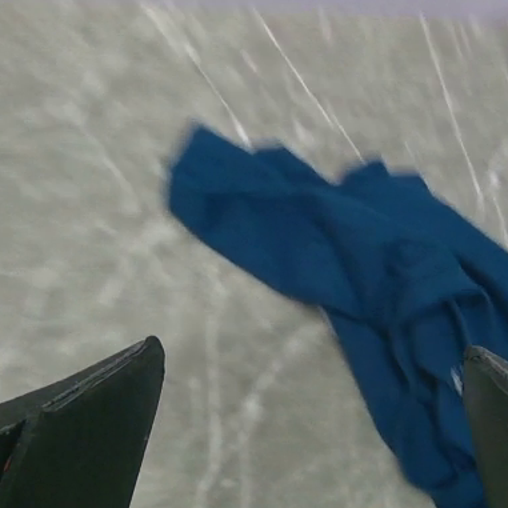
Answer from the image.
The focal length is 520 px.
In the camera view, which way is the blue cloth seen at (411, 284) from the polished stone seen at (50, 110): left or right?
A: right
B: left
A

Looking from the blue cloth seen at (411, 284) in the image, is the polished stone seen at (50, 110) up or down?
A: down
B: up
B

Does moving the gripper forward 7 centimetres result in the fingertips passing the blue cloth seen at (411, 284)?
A: No
B: Yes
A

